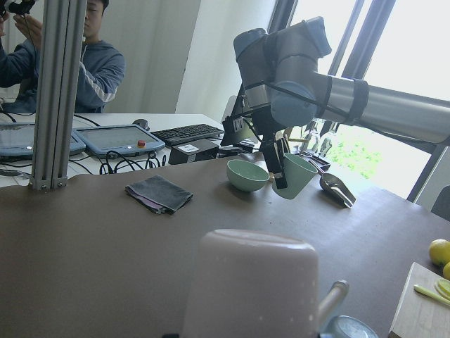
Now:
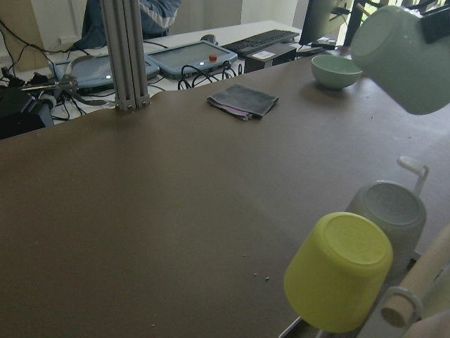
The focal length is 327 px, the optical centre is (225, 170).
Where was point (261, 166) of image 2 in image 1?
[164, 262]
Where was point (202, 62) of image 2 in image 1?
[130, 146]
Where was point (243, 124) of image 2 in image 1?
[155, 217]
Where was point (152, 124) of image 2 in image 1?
[64, 208]
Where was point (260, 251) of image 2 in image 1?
out of view
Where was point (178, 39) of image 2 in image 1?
[112, 118]
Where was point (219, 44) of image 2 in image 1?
[150, 129]
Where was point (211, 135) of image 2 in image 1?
[121, 225]
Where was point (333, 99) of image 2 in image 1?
[241, 201]
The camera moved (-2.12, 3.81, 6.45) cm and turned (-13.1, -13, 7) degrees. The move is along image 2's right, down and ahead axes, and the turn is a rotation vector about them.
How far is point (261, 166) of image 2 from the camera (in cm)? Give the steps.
Match in image 1: (164, 262)
Lens distortion: small
Corrected for the turn = (164, 262) rotated by (13.1, 13, -7) degrees = (246, 186)
Disparity in y = 186 − 166 = 20 px
Pixels from centre = 186 − 170 = 16 px
Depth = (focal length × move down − pixels from centre × move ahead) ÷ disparity = (327 × 3.81 − 16 × 6.45) ÷ 20 = (1245.87 − 103.2) ÷ 20 = 1142.67 ÷ 20 = 57.1 cm
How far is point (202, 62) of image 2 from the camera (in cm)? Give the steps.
Match in image 1: (130, 146)
Lens distortion: small
Corrected for the turn = (130, 146) rotated by (13.1, 13, -7) degrees = (198, 78)
Disparity in y = 78 − 62 = 16 px
Pixels from centre = 78 − 170 = -92 px
Depth = (focal length × move down − pixels from centre × move ahead) ÷ disparity = (327 × 3.81 − (-92) × 6.45) ÷ 16 = (1245.87 − (-593.4)) ÷ 16 = 1839.27 ÷ 16 = 115.0 cm
